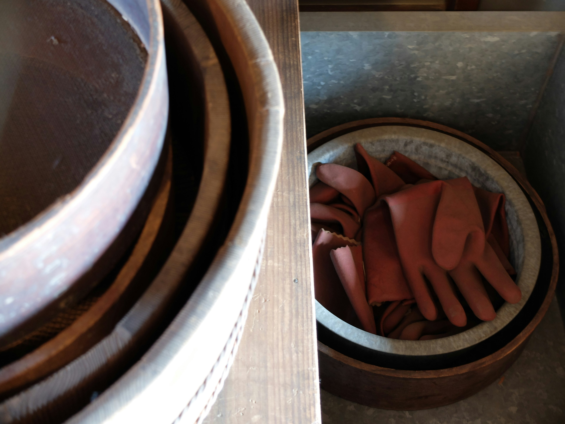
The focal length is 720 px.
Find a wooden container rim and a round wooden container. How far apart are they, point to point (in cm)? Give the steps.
Wooden container rim: at (519, 178), depth ≈ 100.8 cm
Round wooden container: at (470, 362), depth ≈ 89.2 cm
Gap across the image ≈ 25.3 cm
Depth gap = 100.8 − 89.2 = 11.6 cm
Straight-line distance = √(gap across the image² + depth gap²) = √(25.3² + 11.6²) = 27.8 cm
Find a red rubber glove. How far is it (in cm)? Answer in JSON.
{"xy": [420, 249], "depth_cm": 93.4}
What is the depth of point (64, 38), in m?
0.557
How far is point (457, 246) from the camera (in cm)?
90.5
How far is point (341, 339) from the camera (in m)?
0.874
